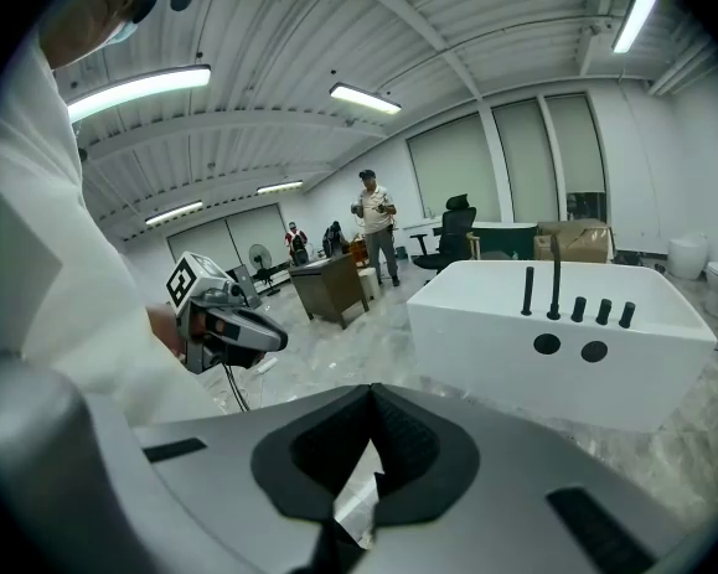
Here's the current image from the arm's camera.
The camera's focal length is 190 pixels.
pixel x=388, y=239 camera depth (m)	2.72
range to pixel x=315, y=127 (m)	2.36
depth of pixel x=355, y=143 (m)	3.76
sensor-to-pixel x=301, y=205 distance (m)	6.04
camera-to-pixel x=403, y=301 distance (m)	2.29
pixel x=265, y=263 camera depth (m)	5.05
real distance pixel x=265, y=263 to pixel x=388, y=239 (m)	3.86
